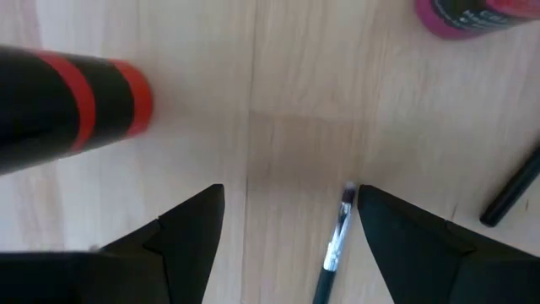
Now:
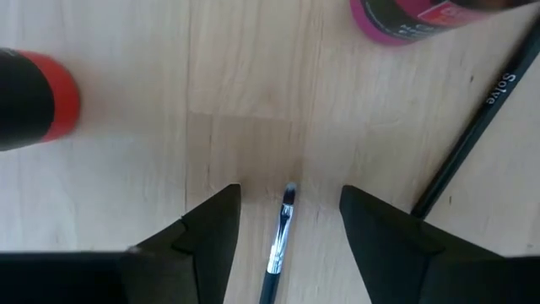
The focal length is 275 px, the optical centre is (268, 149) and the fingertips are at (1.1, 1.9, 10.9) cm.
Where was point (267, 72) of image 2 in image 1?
[329, 71]
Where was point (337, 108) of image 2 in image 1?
[403, 106]
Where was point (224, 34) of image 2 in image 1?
[288, 36]
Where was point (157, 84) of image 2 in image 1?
[222, 85]
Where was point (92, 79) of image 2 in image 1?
[164, 82]
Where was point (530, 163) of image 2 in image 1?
out of view
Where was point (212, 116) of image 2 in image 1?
[273, 115]
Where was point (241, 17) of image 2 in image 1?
[305, 19]
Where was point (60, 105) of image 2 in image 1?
[138, 108]
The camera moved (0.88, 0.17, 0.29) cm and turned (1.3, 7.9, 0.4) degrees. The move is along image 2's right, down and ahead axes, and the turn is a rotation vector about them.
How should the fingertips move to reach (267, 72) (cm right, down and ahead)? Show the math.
In image 1: (329, 71)
Lens distortion: small
Without the rotation = (329, 71) rotated by (-1.3, -7.9, -0.4) degrees = (289, 79)
Parallax in x = 289 − 267 = 22 px
Pixels from centre = 289 − 268 = 21 px
Depth = (focal length × move right − pixels from centre × move ahead) / parallax = (275 × 0.88 − 21 × 0.29) / 22 = (242 − 6.09) / 22 = 235.91 / 22 = 10.7 cm
Right of the camera = (x − centre x) × depth / focal length = (267 − 268) × 10.7 / 275 = 0.0 cm
Down from the camera = (y − centre y) × depth / focal length = (72 − 149) × 10.7 / 275 = -3.0 cm
Offset = (right, down, depth) − fingertips = (0.0, -3.0, 10.7) − (1.1, 1.9, 10.9) = (-1.1, -4.9, -0.2) cm
If I closed now, would that point be between the fingertips? no
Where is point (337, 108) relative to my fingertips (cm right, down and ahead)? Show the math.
In image 1: (403, 106)
Lens distortion: small
Without the rotation = (403, 106) rotated by (-1.3, -7.9, -0.4) degrees = (358, 114)
Parallax in x = 358 − 337 = 21 px
Pixels from centre = 358 − 268 = 90 px
Depth = (focal length × move right − pixels from centre × move ahead) / parallax = (275 × 0.88 − 90 × 0.29) / 21 = (242 − 26.1) / 21 = 215.9 / 21 = 10.3 cm
Right of the camera = (x − centre x) × depth / focal length = (337 − 268) × 10.3 / 275 = 2.6 cm
Down from the camera = (y − centre y) × depth / focal length = (108 − 149) × 10.3 / 275 = -1.5 cm
Offset = (right, down, depth) − fingertips = (2.6, -1.5, 10.3) − (1.1, 1.9, 10.9) = (1.5, -3.4, -0.6) cm
If I closed now, would that point be between the fingertips? no
